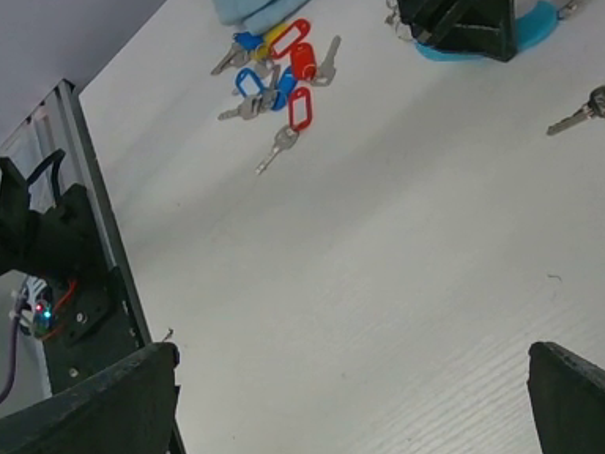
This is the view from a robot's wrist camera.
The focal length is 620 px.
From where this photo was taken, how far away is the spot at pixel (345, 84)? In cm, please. That's 54.7 cm.
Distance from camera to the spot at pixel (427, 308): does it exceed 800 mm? Nope
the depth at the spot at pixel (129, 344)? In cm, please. 57.2 cm or so.
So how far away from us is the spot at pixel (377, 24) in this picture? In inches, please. 21.8 in.
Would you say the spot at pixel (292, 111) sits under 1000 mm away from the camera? Yep
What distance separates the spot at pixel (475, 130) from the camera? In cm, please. The spot at pixel (475, 130) sits about 44.6 cm away.
